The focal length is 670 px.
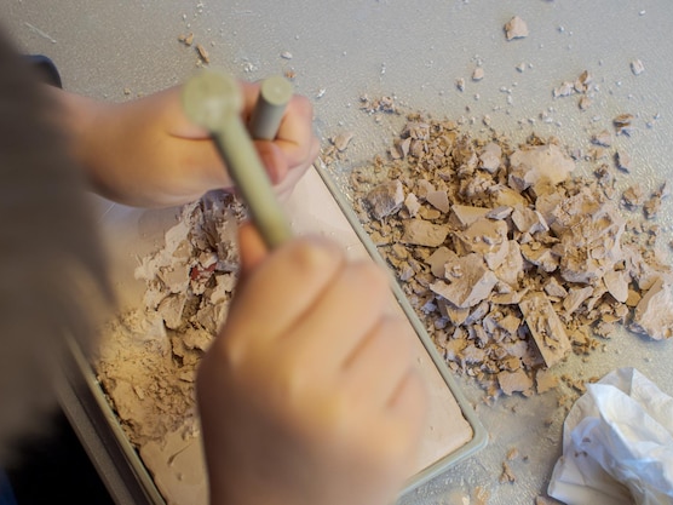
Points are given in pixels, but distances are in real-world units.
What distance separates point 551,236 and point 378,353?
36 centimetres

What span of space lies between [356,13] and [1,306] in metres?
0.54

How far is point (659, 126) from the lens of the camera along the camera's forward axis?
676mm

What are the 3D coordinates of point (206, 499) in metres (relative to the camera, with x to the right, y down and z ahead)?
(-0.10, 0.18, 0.50)

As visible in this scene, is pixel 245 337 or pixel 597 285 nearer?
pixel 245 337

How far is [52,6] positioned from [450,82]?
402mm

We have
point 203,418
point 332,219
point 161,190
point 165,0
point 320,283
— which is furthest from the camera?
point 165,0

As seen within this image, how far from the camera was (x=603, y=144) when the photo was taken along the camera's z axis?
658 mm

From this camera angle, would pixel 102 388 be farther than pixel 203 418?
Yes

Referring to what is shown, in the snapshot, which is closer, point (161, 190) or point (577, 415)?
point (161, 190)

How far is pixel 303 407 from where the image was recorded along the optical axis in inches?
10.9

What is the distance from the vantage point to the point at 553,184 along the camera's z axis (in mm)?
615

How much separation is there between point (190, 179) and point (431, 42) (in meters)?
0.33

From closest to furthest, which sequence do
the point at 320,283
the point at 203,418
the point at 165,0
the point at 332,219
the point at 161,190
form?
the point at 320,283 → the point at 203,418 → the point at 161,190 → the point at 332,219 → the point at 165,0

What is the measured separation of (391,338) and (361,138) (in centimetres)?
38

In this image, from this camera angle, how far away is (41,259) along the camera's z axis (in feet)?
0.78

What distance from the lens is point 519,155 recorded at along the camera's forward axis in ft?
2.02

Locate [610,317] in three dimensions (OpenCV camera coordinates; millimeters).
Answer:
(250, 60, 606)

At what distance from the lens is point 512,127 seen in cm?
66

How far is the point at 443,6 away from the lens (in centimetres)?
69

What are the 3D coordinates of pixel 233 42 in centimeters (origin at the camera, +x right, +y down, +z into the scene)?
(-10, -21, 66)

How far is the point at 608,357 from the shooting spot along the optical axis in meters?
0.61

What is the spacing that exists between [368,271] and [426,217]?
0.32 meters
